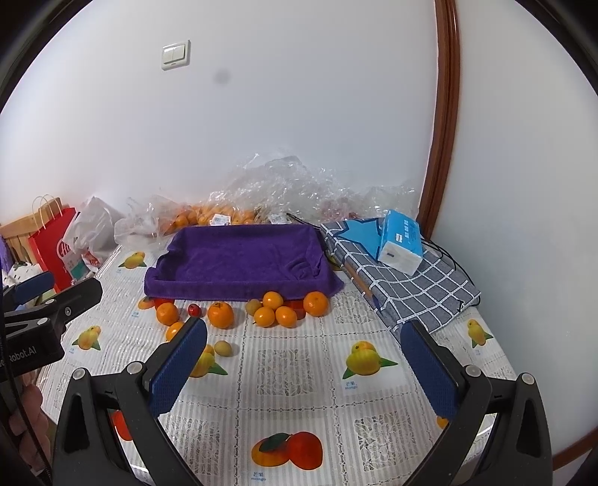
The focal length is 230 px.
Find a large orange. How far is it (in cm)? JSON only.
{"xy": [221, 314], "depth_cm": 32.8}
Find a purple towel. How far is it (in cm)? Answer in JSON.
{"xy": [242, 262], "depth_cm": 47.9}
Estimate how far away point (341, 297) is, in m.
0.41
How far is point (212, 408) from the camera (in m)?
0.23
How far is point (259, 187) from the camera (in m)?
0.62
